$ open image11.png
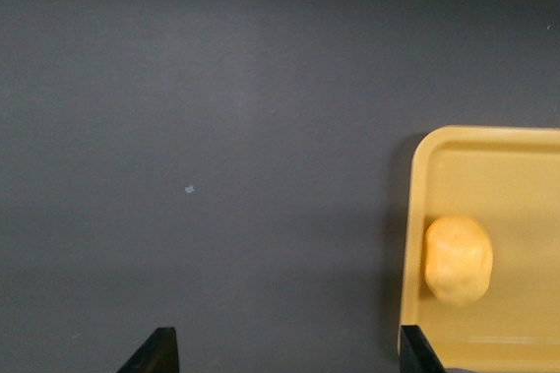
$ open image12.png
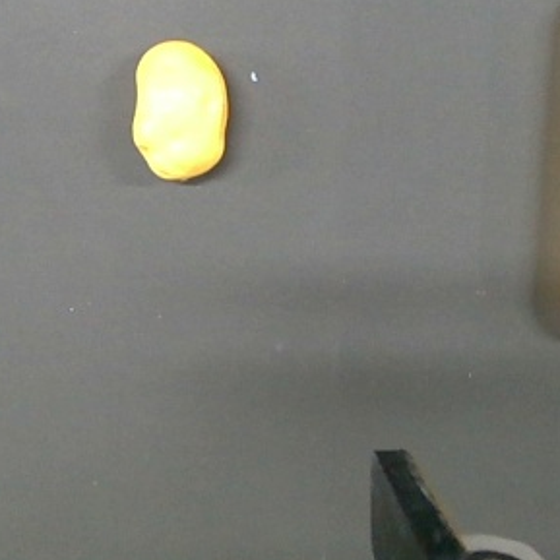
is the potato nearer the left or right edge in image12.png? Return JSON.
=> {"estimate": "left"}
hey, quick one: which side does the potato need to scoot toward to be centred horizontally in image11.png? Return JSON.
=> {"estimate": "left"}
